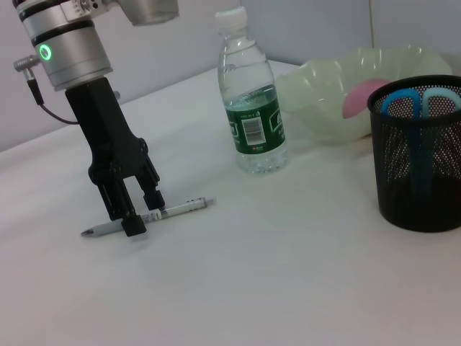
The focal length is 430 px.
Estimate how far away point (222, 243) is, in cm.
40.9
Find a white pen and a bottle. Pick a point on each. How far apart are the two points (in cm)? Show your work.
White pen: at (200, 203), depth ≈ 46.6 cm
Bottle: at (245, 76), depth ≈ 45.1 cm
Gap across the image ≈ 14.2 cm
Depth gap = 46.6 - 45.1 = 1.5 cm
Total distance = √(gap across the image² + depth gap²) = √(14.2² + 1.5²) = 14.3 cm
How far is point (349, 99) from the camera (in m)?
0.52
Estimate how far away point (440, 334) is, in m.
0.28
